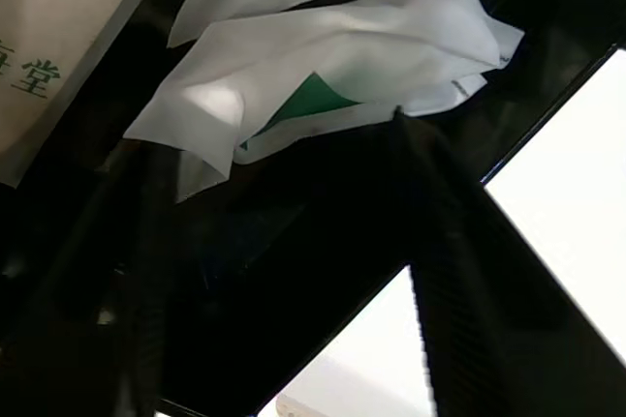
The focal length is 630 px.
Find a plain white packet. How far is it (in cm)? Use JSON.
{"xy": [394, 50], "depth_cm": 13.3}
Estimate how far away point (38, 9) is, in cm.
13.0
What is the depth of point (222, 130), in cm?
12.8
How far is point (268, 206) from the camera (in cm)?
16.6
